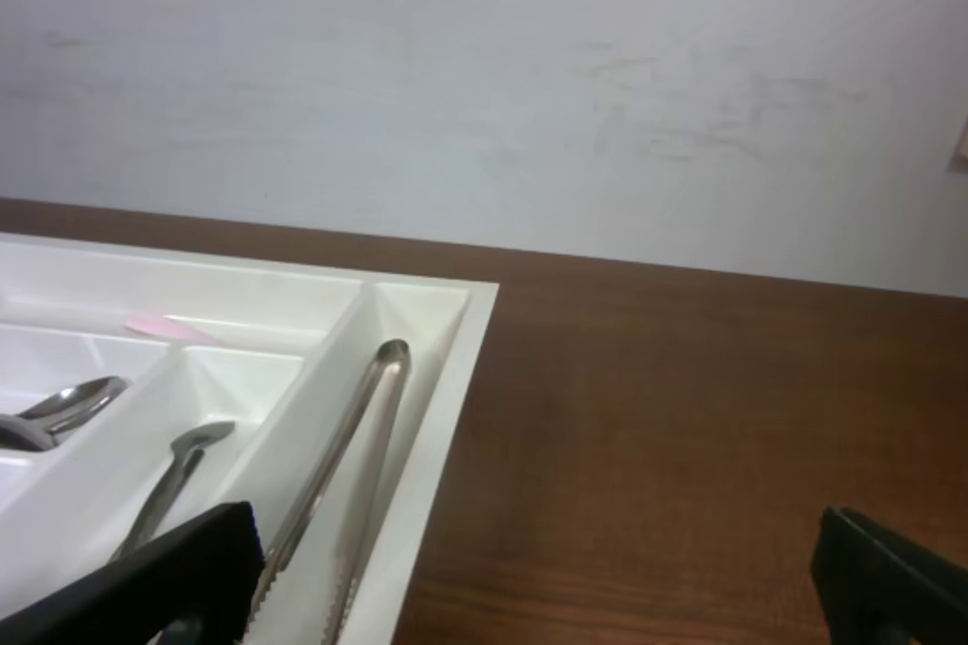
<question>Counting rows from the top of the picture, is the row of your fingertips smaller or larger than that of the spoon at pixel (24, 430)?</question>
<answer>larger</answer>
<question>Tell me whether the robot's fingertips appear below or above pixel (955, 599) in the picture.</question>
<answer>above</answer>
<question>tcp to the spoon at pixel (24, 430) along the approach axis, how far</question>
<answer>20.4 centimeters</answer>
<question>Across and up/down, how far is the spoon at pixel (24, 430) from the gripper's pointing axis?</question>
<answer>left 29.6 centimeters; down 12.6 centimeters</answer>
